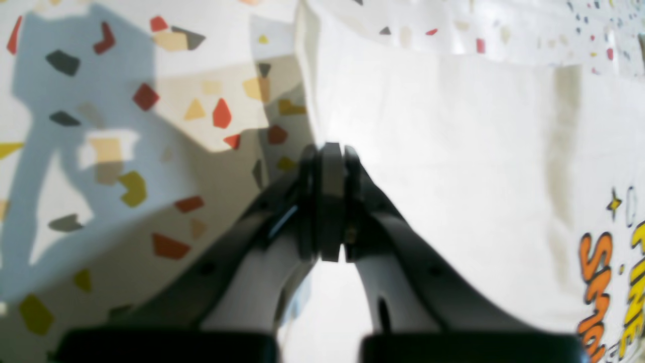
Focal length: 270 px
Point x=72, y=95 closer than 17 centimeters to the lens?
A) Yes
B) No

A

What depth does the camera see point x=397, y=198 at?
A) 15 centimeters
B) 25 centimeters

A

How far does point x=221, y=20 lie from the point of view of this shot?
A) 55 centimeters
B) 25 centimeters
C) 11 centimeters

C

Work out how far point x=119, y=269 is from the camera's viewpoint.
A) 35 centimeters
B) 23 centimeters
C) 15 centimeters
D) 10 centimeters

D

How far away from the viewer does point x=134, y=316 sit?
A) 3 centimeters
B) 5 centimeters

B

At what distance from the camera does point x=623, y=87 appear?
A) 14 centimeters
B) 25 centimeters

B

Say the depth of point x=410, y=102.
A) 76 centimeters
B) 26 centimeters
C) 44 centimeters
D) 15 centimeters

D

